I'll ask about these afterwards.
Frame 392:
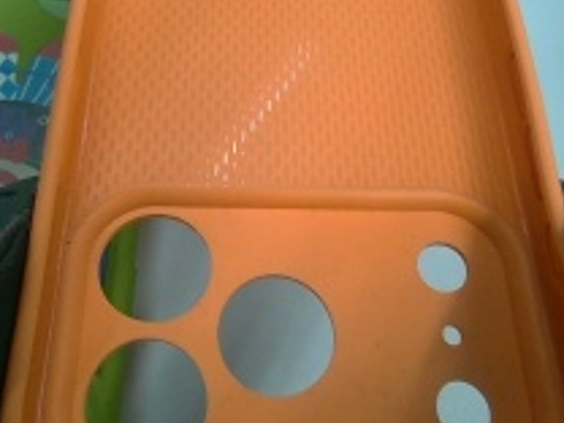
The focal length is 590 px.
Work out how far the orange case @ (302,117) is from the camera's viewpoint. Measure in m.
0.089
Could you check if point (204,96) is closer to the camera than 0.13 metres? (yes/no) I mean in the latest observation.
yes
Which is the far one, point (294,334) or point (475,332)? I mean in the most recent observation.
point (294,334)
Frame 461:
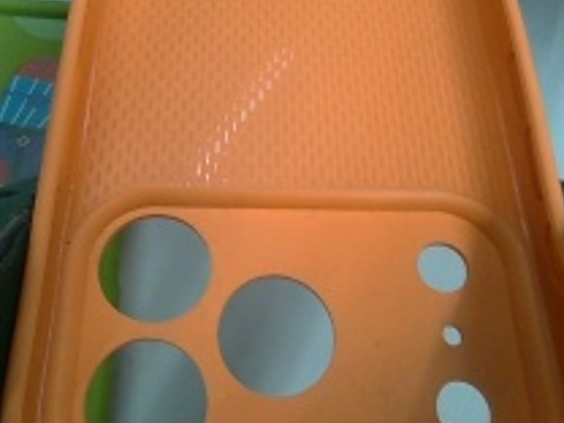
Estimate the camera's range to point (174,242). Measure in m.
0.172
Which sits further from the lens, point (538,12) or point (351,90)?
point (538,12)
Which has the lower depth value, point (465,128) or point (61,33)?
point (465,128)
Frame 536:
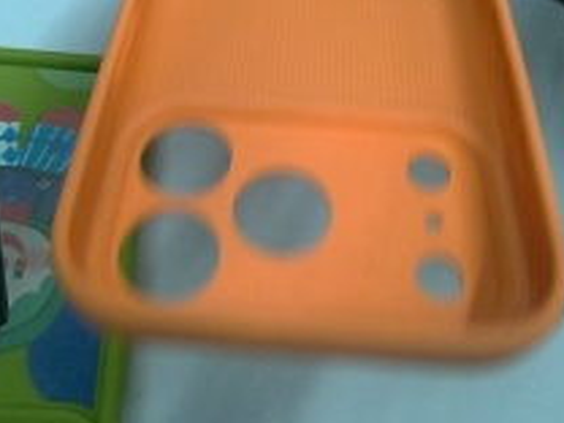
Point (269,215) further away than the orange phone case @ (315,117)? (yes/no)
yes
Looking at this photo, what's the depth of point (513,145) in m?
0.110
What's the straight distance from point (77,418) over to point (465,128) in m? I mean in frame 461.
0.068
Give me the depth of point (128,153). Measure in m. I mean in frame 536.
0.109
